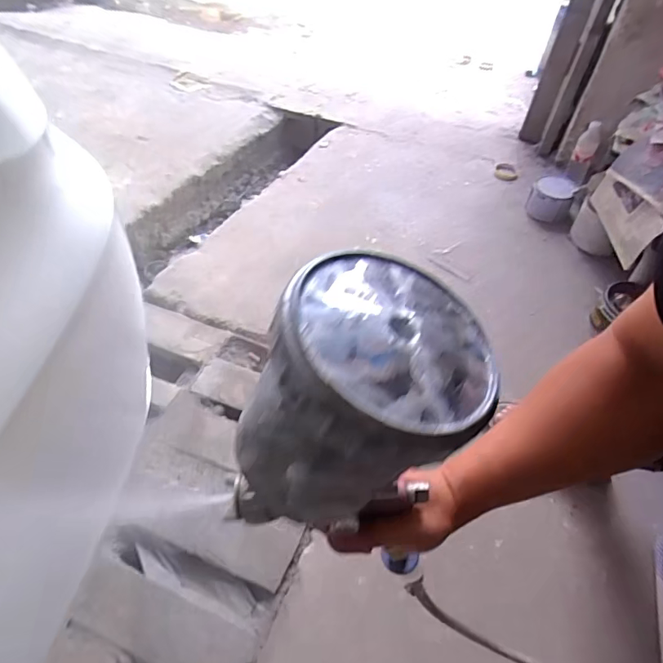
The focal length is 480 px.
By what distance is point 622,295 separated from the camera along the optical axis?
1175 mm

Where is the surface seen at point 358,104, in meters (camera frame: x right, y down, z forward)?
(0.113, -0.943, 1.990)

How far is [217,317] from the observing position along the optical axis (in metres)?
1.214

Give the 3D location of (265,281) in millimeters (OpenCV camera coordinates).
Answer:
(-178, -136, 1298)

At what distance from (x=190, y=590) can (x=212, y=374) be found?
429 millimetres

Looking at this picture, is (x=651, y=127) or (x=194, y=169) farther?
(x=194, y=169)

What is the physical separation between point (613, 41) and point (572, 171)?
1.249ft

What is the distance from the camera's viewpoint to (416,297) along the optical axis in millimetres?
214

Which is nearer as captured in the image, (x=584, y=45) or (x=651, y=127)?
(x=651, y=127)

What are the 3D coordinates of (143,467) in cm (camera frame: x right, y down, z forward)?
(-36.2, 26.2, 92.4)

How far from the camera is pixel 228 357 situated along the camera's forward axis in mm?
1129

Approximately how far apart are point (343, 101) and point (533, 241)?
1075 millimetres

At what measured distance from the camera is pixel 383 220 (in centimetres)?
149.2

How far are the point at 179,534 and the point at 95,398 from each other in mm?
436

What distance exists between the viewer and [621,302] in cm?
117.5

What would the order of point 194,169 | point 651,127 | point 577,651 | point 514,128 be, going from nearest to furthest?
point 577,651 < point 651,127 < point 194,169 < point 514,128

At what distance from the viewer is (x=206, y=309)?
4.045 ft

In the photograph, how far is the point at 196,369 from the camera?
1.074m

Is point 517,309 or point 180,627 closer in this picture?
point 180,627

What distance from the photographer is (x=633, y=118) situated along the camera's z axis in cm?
121.1

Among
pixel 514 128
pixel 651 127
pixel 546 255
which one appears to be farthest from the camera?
pixel 514 128

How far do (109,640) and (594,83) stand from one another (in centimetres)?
191.6

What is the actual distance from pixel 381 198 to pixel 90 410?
4.036 ft
